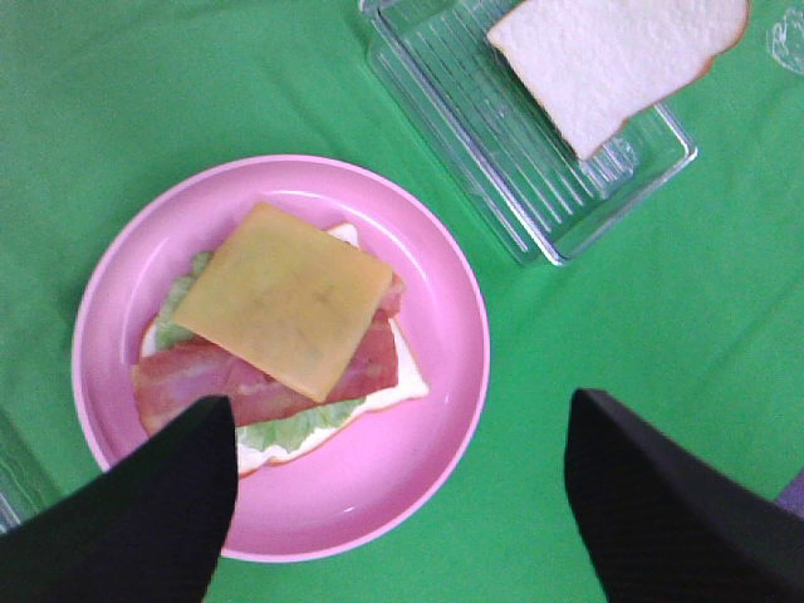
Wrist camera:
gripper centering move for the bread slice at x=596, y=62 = 12.7 cm right and 5.8 cm up
